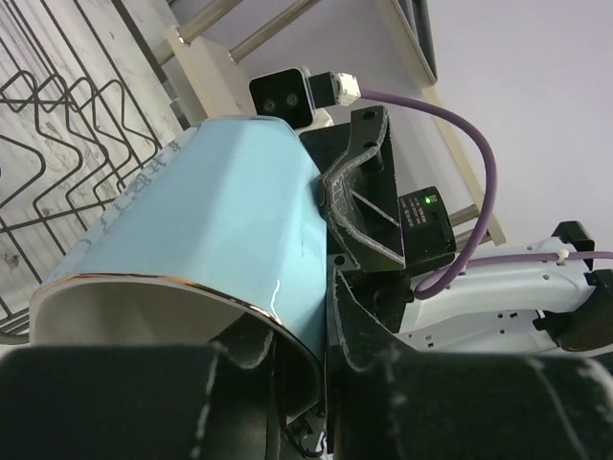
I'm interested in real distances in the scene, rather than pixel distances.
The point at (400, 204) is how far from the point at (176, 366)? around 267 mm
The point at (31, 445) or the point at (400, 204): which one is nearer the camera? the point at (31, 445)
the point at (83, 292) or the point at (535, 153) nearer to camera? the point at (83, 292)
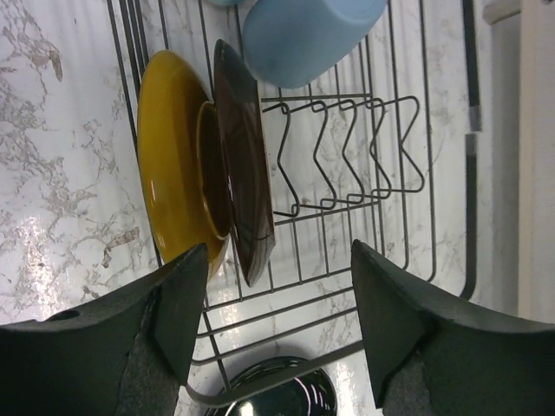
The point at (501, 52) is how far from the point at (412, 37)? around 162 mm
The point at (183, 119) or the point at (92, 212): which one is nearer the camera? the point at (183, 119)
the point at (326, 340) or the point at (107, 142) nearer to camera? the point at (107, 142)
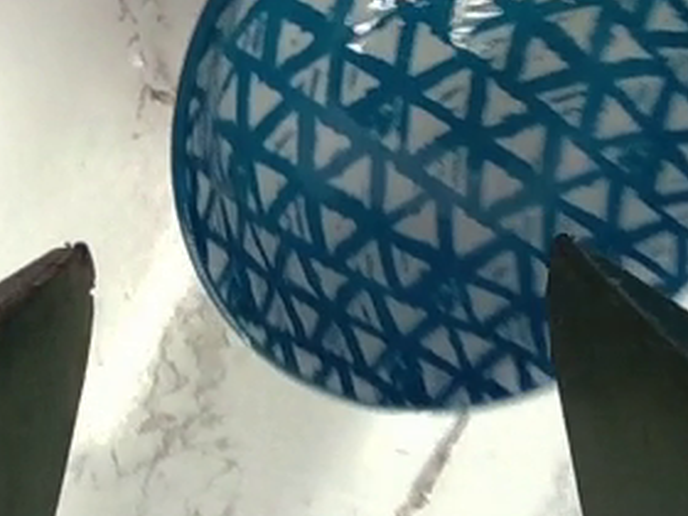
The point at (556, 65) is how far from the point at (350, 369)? around 75 mm
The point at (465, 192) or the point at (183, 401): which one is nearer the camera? the point at (465, 192)
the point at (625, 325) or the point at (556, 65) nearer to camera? the point at (625, 325)
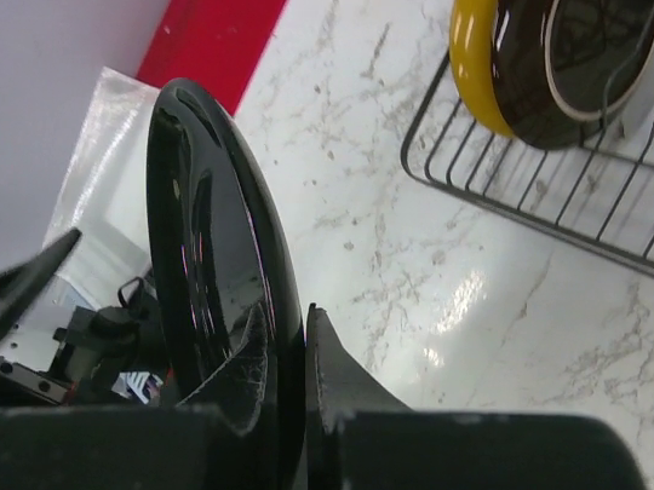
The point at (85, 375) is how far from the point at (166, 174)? around 326 mm
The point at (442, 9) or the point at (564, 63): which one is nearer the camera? the point at (564, 63)
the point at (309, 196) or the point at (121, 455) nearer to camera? the point at (121, 455)
